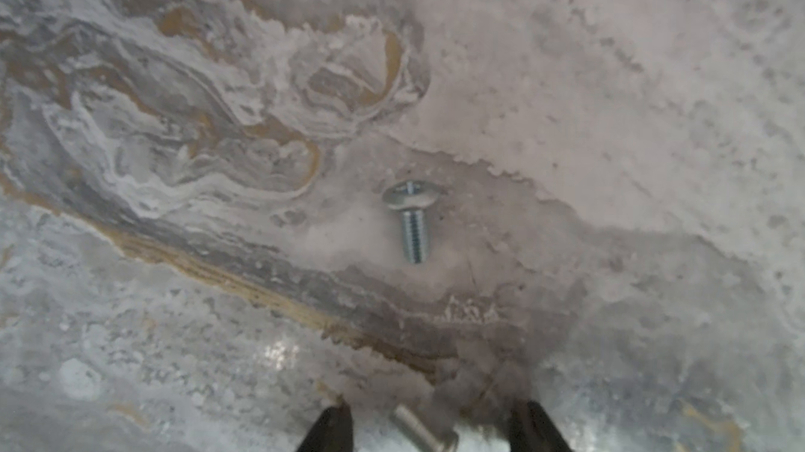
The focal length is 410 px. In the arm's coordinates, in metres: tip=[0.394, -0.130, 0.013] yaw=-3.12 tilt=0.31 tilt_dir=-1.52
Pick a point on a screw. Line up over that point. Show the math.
Screw: at (434, 443)
Going straight down, the gripper lands at: (431, 417)
Offset right in the image ≈ 0.001 m
Offset up in the image ≈ -0.007 m
Image right, in the arm's axes = (cos(yaw), sin(yaw)) = (cos(-3.12), sin(-3.12)) = (-1.000, -0.022)
Image up, in the arm's axes = (-sin(yaw), cos(yaw)) = (0.022, -1.000)
Move = offset right · image right + offset up · image up = 0.001 · (-1.000, -0.022) + (-0.007) · (0.022, -1.000) = (-0.001, 0.007) m
New position = tip + move = (0.394, -0.130) + (-0.001, 0.007) = (0.393, -0.123) m
Distance to move = √((-0.001)² + 0.007²) = 0.007 m
Lined up before moving (within 0.02 m)? 0.007 < 0.02, so yes
